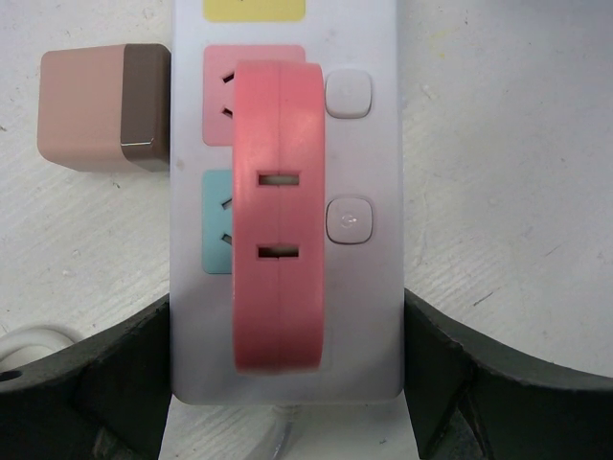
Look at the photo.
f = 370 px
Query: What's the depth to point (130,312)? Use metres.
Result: 0.144 metres
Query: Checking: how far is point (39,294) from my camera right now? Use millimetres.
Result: 144 millimetres
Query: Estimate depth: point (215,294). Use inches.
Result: 4.3 inches
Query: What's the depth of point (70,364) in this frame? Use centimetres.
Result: 8.0 centimetres
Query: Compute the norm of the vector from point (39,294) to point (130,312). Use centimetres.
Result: 3.6 centimetres
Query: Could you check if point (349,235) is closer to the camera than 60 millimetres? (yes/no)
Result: no
